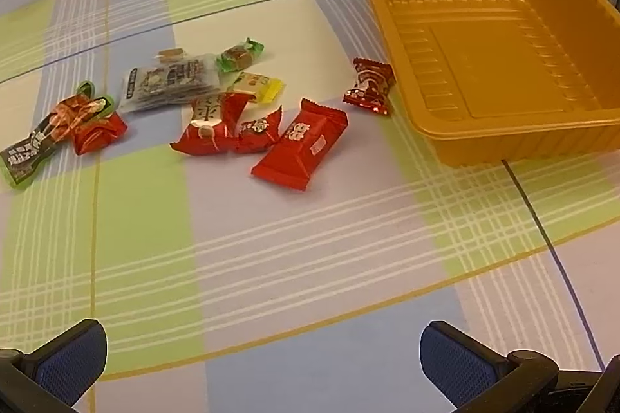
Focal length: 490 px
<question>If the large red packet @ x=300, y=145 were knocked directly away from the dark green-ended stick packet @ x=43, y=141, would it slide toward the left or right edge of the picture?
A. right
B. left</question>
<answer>A.</answer>
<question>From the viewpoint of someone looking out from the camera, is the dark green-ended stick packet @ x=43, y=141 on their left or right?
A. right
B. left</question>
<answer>B.</answer>
